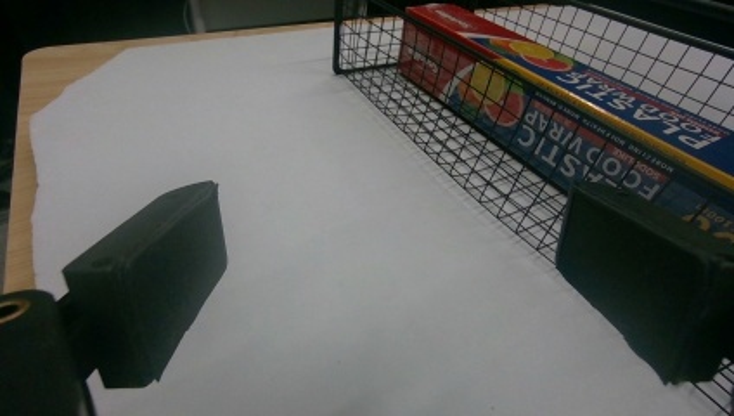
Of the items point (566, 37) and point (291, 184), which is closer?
point (291, 184)

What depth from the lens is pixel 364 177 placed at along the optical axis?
232mm

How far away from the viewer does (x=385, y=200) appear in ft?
0.716

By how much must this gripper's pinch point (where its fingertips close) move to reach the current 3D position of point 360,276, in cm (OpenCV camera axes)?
(-1.3, 2.6, 6.3)

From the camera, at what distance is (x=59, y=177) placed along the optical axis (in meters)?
0.204

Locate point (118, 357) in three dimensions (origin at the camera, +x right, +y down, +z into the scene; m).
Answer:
(-0.043, 0.026, 0.065)

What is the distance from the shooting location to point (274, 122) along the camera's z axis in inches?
10.63

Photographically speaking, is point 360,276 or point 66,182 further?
point 66,182

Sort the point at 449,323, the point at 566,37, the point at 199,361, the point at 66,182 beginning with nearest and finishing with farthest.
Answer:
the point at 199,361
the point at 449,323
the point at 66,182
the point at 566,37

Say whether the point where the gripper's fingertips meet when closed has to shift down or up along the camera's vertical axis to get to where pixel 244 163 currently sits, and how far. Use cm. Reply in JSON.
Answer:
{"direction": "up", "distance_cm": 3.3}

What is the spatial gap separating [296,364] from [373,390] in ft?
0.099

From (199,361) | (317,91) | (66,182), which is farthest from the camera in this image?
(317,91)

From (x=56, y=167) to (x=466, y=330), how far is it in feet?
0.775

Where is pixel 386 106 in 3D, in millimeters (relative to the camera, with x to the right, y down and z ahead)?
(18, -82, 305)

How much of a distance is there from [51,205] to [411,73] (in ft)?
0.903

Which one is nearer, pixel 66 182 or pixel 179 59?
pixel 66 182

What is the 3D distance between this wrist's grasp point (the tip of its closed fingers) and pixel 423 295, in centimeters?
6.9

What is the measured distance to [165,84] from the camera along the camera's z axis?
0.972 feet

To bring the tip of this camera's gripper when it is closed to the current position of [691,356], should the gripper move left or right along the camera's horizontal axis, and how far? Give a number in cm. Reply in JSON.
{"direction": "right", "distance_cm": 4.4}

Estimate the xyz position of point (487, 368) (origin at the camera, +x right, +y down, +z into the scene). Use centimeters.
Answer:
(4.8, 6.4, 14.8)

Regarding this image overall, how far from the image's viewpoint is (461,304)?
0.556 feet

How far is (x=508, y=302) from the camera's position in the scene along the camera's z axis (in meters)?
0.173

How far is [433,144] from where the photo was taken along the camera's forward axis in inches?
10.60

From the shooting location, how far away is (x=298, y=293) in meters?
0.165

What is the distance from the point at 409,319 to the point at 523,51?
204mm

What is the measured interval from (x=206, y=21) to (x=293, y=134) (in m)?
1.628

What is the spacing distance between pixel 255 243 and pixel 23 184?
0.486ft
